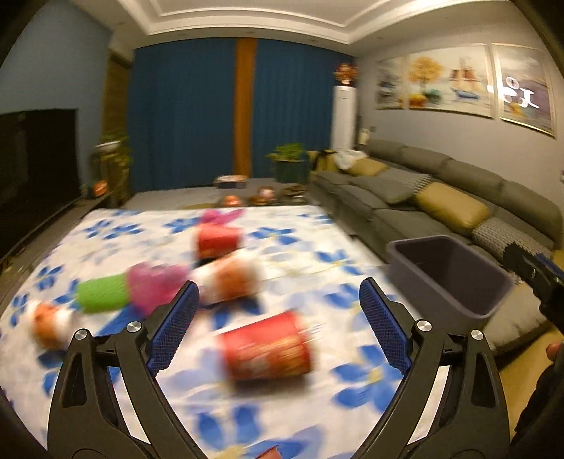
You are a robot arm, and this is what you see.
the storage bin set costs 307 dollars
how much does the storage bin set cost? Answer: 307 dollars
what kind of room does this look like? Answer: it looks like a living room with a long sofa and pictures on the wall.
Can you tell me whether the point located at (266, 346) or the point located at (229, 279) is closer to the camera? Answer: point located at (266, 346)
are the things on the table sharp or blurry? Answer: pretty blurry
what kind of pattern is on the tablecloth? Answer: blue flowers on white
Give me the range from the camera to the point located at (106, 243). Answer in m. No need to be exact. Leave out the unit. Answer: 0.4
